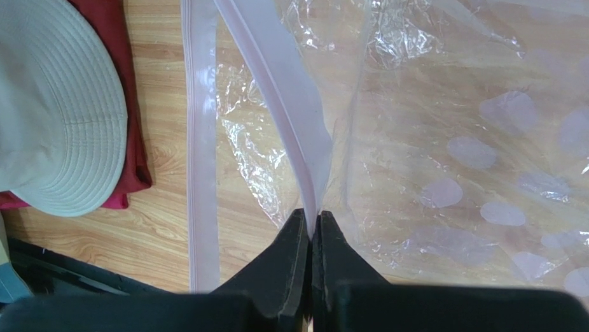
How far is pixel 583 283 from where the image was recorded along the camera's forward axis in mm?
280

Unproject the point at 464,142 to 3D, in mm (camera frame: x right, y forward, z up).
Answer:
(127, 300, 18)

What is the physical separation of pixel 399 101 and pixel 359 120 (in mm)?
35

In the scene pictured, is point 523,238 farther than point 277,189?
No

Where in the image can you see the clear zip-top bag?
(530, 133)

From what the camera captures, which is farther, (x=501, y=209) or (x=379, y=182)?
(x=379, y=182)

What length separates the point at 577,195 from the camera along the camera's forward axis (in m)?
0.273

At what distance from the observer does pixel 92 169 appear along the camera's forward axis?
0.414 metres

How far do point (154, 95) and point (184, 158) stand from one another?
0.069 metres

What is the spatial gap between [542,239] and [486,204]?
45 mm

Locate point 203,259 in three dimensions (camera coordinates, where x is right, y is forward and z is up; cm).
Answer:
(-9.6, 44.1, -10.0)

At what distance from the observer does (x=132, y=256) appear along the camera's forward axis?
49.0 centimetres

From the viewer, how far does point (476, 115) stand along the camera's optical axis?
292 mm

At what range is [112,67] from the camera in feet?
1.320

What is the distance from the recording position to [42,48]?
1.282 feet

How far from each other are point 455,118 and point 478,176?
46 millimetres

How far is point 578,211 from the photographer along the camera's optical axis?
27.5 centimetres

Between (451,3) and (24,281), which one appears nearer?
(451,3)
